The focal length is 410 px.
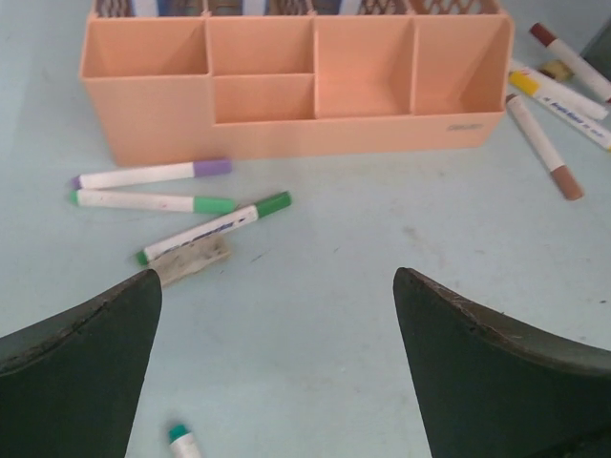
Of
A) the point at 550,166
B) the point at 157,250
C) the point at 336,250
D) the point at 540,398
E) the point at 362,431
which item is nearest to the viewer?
the point at 540,398

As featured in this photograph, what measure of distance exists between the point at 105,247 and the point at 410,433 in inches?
9.43

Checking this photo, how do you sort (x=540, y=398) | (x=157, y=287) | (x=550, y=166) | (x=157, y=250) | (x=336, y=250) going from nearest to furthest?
1. (x=540, y=398)
2. (x=157, y=287)
3. (x=157, y=250)
4. (x=336, y=250)
5. (x=550, y=166)

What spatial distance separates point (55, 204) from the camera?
0.299 meters

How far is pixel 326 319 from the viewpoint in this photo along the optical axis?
28.4 centimetres

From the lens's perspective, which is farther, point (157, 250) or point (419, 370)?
point (157, 250)

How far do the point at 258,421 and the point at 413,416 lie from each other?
9.7 centimetres

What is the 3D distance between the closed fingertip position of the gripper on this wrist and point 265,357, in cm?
13.4

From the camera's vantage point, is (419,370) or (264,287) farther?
(264,287)

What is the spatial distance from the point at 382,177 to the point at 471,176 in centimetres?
8.1

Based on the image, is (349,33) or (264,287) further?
(349,33)

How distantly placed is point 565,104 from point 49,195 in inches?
18.90

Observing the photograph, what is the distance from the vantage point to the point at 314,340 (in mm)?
276

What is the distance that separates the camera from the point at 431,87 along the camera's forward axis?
395 mm

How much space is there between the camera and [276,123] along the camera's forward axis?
314 mm

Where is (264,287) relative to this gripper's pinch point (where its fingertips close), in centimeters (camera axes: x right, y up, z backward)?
(-1.8, -2.3, -14.1)

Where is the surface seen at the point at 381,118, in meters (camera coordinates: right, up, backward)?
(0.060, 0.088, -0.331)

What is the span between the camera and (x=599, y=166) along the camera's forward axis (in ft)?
1.296

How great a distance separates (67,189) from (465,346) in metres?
0.312

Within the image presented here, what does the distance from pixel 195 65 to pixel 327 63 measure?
11.0 centimetres

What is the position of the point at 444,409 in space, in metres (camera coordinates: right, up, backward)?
(0.036, -0.047, -0.108)

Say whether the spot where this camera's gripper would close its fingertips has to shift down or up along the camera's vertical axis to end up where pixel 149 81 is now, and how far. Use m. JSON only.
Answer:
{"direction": "up", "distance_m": 0.114}

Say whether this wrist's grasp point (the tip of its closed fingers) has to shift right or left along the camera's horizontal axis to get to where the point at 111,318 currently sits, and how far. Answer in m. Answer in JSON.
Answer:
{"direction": "left", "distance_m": 0.040}

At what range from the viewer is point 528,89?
430 mm

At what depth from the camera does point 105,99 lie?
264 millimetres

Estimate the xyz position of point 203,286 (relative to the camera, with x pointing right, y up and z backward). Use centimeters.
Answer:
(-7.2, -4.0, -28.3)

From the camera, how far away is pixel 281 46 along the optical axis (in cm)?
32.1
